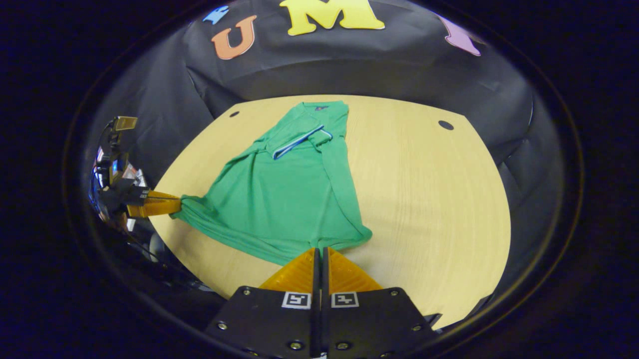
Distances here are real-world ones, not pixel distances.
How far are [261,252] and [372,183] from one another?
8.77 inches

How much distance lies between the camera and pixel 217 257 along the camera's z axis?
212 mm

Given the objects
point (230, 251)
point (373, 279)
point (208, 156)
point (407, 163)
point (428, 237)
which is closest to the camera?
point (373, 279)

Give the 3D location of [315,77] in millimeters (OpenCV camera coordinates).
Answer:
(-18, -476, 502)

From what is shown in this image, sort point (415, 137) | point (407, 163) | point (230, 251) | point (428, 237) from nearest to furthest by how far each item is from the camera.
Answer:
1. point (428, 237)
2. point (230, 251)
3. point (407, 163)
4. point (415, 137)

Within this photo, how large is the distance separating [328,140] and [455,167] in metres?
0.293

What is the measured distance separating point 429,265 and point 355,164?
0.791ft

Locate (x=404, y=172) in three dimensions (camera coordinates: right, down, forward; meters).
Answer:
(0.157, -0.024, 0.271)

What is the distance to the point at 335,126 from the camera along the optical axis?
1.267 feet

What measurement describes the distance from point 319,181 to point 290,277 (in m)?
0.212

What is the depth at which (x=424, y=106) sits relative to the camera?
0.440 meters

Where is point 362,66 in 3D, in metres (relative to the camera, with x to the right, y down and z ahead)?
(0.148, -0.470, 0.403)

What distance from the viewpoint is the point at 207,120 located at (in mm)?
626

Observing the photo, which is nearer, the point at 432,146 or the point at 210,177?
the point at 432,146

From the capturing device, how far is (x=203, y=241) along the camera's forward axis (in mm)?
233

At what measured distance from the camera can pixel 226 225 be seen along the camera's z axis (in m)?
0.247

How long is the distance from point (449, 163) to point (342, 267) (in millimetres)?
328

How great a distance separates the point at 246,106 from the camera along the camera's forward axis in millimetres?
635

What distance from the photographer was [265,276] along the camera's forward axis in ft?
0.620

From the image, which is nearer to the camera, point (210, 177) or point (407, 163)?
point (407, 163)

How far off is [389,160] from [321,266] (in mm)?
264

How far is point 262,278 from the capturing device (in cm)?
18.6

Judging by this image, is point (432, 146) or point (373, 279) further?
point (432, 146)
